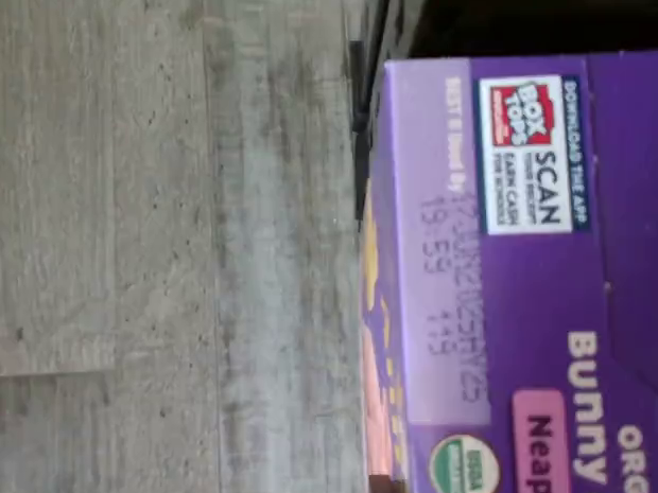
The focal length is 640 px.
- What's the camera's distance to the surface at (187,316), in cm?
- Roughly 37.1 centimetres.
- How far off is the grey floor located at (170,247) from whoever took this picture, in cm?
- Roughly 37.6 centimetres.
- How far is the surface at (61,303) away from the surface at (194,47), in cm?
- Roughly 17.2 centimetres.
